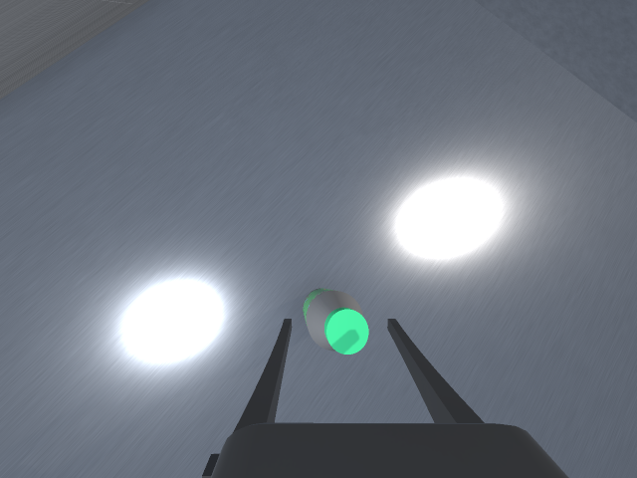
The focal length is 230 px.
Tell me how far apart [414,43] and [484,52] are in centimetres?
13.9

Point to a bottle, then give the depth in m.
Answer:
(339, 324), 0.161 m

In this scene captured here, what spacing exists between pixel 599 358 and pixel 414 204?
0.360 metres

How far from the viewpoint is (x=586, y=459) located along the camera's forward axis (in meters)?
0.318

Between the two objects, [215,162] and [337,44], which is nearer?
[215,162]

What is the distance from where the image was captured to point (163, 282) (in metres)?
0.307

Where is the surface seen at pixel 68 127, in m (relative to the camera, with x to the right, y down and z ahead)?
(-0.362, -0.161, 0.333)

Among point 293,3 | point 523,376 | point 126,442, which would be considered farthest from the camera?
point 293,3

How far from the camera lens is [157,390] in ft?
0.929

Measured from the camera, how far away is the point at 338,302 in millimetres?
192

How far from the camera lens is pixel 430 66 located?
1.377 feet

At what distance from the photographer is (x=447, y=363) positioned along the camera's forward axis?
32.3cm

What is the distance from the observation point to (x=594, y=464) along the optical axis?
1.042 ft

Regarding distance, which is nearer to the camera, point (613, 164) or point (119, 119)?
point (119, 119)

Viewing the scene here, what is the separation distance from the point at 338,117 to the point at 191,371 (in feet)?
1.400

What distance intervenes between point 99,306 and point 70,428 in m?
0.137

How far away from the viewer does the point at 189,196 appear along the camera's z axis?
0.332m

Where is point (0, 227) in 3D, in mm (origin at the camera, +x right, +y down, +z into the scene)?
(-414, -15, 300)
